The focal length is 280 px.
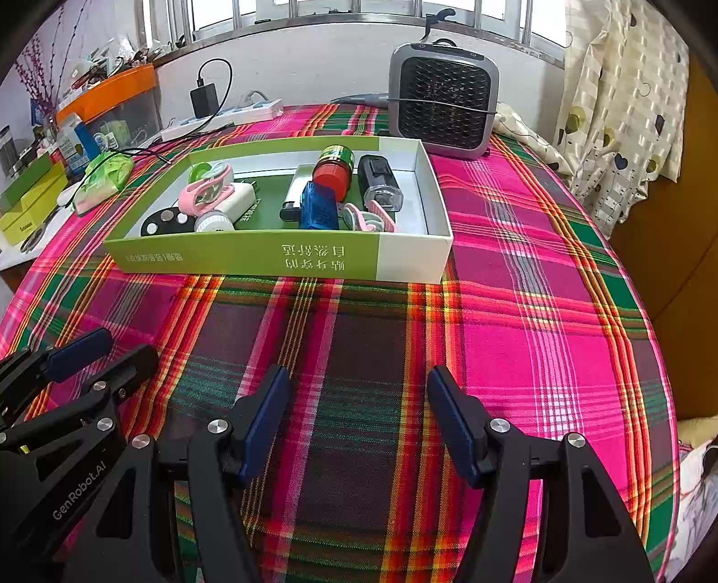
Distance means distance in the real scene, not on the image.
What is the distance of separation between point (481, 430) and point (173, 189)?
0.299m

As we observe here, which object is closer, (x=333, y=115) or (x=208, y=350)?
(x=208, y=350)

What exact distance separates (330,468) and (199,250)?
13.5 cm

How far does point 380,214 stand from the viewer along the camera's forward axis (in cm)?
17.2

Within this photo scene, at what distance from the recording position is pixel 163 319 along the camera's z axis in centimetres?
14.0

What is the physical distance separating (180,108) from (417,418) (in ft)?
2.745

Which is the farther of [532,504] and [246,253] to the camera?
[246,253]

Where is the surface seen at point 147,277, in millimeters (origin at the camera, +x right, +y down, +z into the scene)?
(-156, -12, 162)

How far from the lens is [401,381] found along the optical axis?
121 millimetres

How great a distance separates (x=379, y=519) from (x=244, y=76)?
0.774m

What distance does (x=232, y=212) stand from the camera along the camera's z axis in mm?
184

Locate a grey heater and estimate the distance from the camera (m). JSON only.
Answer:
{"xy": [442, 105], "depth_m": 0.231}

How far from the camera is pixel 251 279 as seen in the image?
0.521ft

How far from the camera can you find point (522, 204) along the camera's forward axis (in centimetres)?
22.4

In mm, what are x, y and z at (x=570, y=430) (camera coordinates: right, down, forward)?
(107, 69, 97)

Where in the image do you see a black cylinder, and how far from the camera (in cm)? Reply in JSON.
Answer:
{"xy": [381, 182], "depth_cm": 19.0}

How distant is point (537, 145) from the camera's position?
37.2cm

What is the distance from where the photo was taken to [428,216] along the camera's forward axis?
18.6 cm

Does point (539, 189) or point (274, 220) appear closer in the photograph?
point (274, 220)
